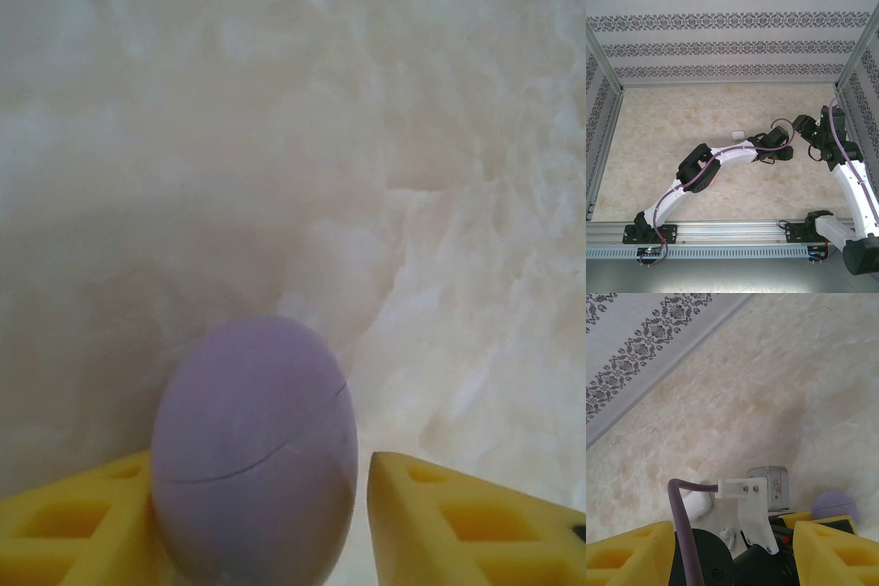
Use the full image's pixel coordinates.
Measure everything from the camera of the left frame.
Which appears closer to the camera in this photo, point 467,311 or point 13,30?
point 13,30

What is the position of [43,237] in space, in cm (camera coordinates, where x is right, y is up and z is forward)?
(-4.5, 1.0, 8.5)

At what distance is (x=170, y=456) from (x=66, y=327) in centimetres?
3.4

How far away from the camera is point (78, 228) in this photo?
89 mm

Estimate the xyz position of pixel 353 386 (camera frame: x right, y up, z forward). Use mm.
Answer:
(15, -23, 121)

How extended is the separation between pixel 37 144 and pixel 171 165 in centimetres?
2.6

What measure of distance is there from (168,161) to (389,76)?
0.074 metres

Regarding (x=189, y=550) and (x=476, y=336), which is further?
(x=476, y=336)

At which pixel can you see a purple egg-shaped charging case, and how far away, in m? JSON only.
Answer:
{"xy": [257, 466], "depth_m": 0.069}

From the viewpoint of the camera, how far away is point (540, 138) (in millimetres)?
177

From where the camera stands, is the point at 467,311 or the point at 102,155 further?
the point at 467,311

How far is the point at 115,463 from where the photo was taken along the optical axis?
0.256 feet

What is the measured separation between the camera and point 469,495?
0.233ft

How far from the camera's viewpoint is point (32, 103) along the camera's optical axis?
8.6 centimetres

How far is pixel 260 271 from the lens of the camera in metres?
0.109

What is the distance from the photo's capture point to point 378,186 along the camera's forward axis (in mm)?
132

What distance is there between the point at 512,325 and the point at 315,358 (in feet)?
0.333

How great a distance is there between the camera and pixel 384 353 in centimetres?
12.8
